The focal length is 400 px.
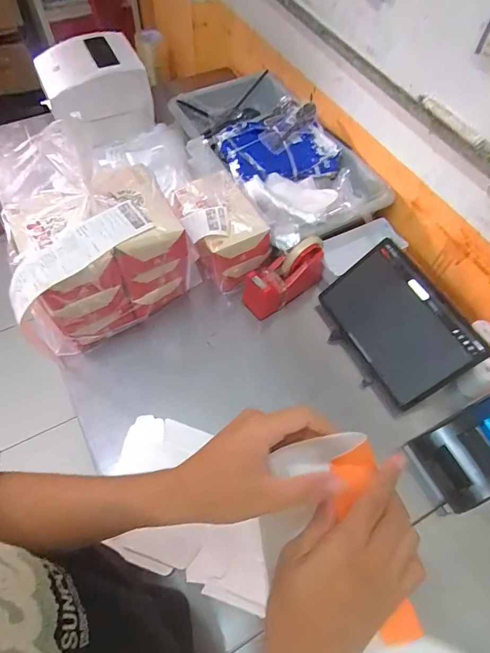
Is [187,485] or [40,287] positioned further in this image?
[40,287]

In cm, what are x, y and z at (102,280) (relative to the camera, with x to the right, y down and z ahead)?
(-20.8, -6.8, 57.7)

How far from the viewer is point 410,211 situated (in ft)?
2.521

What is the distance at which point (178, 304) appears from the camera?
2.428 feet

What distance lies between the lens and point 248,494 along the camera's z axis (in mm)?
299

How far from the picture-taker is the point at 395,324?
2.169 ft

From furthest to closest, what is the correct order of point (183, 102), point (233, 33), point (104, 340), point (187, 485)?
point (233, 33) → point (183, 102) → point (104, 340) → point (187, 485)

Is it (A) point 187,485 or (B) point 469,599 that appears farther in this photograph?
(B) point 469,599

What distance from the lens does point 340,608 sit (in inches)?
11.26

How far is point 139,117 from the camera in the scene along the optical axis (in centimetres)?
91.4

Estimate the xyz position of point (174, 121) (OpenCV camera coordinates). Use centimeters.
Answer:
(-16.3, -47.5, 91.6)

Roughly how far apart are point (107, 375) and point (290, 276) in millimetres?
370

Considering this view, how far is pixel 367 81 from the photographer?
2.209ft

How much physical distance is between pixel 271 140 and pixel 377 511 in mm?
717

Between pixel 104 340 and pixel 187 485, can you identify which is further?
pixel 104 340

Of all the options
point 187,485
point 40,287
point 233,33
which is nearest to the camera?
point 187,485

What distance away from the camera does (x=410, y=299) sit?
64.5 centimetres

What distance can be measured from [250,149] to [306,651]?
30.66 inches

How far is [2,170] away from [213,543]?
787mm

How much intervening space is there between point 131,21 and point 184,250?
1.364 metres

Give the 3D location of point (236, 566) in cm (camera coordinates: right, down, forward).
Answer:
(-1.2, 31.7, 52.2)

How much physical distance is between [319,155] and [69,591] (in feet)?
2.613

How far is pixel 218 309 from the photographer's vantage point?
2.463ft
